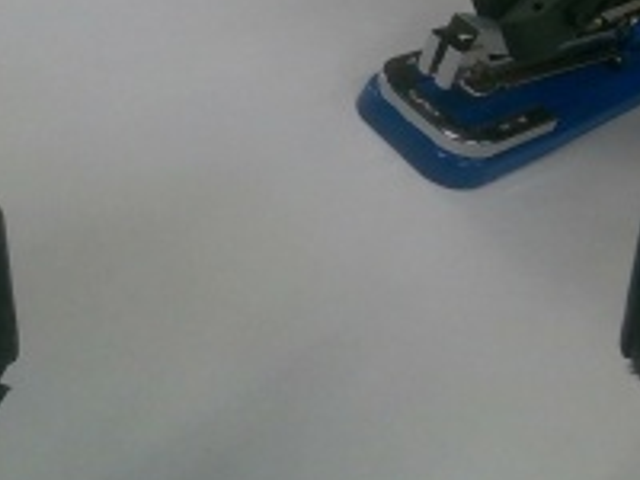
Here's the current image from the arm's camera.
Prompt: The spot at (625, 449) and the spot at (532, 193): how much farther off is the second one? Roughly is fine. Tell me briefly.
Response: by 6 cm

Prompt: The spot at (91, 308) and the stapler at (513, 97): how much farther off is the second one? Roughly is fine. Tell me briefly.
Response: by 7 cm

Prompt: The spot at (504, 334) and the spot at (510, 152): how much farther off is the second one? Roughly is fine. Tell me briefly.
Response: by 4 cm

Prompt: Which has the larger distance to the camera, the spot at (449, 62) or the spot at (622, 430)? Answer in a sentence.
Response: The spot at (449, 62) is further away.

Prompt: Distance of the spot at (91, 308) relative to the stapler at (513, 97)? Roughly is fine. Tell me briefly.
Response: Straight line: 16 cm.

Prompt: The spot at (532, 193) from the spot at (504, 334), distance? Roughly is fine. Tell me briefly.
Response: Roughly 6 cm in a straight line.

